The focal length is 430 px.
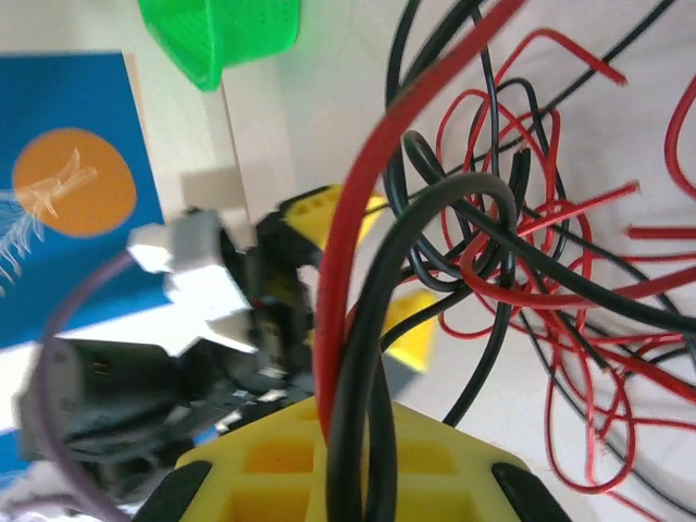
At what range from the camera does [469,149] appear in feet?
0.863

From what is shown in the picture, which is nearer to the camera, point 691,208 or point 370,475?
point 370,475

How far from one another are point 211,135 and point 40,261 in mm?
333

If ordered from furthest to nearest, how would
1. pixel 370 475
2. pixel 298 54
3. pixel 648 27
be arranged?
pixel 298 54 > pixel 648 27 > pixel 370 475

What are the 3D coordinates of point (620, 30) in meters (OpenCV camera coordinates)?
(0.115, -0.096, 0.177)

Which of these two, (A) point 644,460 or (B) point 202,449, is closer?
(B) point 202,449

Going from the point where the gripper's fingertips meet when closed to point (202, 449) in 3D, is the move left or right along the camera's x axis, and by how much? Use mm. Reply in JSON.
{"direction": "left", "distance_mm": 24}

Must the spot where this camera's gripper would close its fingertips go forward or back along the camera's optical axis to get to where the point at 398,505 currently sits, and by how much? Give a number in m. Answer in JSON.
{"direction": "back", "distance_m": 0.037}

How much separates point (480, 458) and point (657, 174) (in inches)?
6.78

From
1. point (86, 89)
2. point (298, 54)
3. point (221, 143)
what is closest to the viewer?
point (298, 54)

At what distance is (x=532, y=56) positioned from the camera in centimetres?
21.4

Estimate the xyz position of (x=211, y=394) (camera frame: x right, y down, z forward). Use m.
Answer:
(-0.082, 0.081, 0.260)

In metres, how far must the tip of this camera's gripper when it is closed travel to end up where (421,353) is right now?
0.117

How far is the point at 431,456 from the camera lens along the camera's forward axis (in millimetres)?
71

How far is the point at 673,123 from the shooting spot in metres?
0.169

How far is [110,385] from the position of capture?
0.220 metres

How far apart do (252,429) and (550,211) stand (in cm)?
19.8

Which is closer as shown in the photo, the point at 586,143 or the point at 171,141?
the point at 586,143

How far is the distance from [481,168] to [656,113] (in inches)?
3.87

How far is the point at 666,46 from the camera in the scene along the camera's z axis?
166mm

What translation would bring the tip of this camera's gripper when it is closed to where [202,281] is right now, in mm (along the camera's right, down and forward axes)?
(-67, -24, 103)

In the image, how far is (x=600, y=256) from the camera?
0.207m

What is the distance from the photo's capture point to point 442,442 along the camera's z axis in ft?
0.232

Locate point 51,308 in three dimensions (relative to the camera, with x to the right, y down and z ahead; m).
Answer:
(-0.459, 0.074, 0.660)

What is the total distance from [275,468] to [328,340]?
0.090 feet

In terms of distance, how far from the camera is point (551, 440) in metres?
0.266

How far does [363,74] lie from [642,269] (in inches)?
9.65
